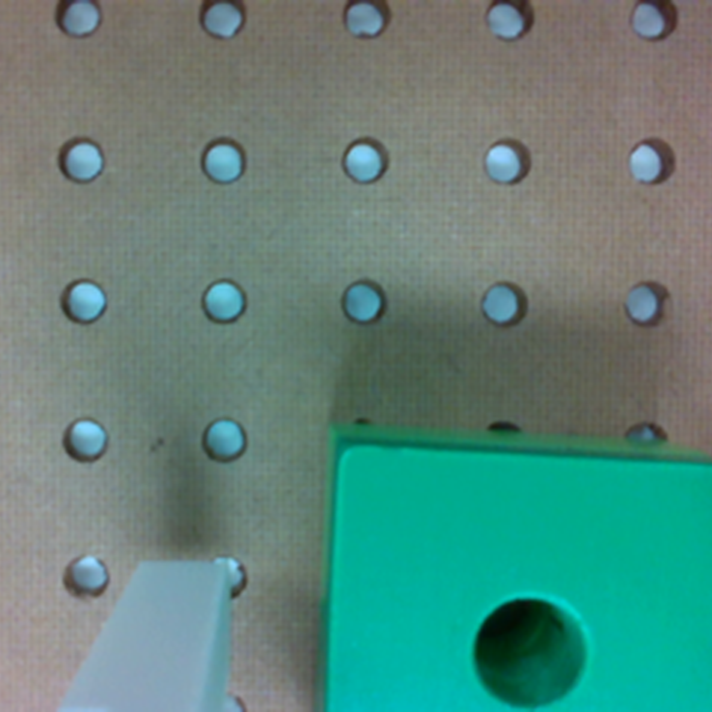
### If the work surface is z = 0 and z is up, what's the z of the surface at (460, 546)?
Its height is 30 mm.

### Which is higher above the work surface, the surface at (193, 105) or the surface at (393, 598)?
It's the surface at (393, 598).

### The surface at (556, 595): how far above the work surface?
It's 30 mm up.

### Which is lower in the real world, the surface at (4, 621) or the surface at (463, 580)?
The surface at (4, 621) is lower.

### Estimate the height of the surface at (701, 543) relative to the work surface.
Its height is 31 mm.

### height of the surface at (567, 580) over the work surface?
It's 30 mm up.

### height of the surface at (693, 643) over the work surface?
It's 30 mm up.

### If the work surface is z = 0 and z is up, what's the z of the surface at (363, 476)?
It's 30 mm up.

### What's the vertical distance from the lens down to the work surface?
The camera is at 159 mm.

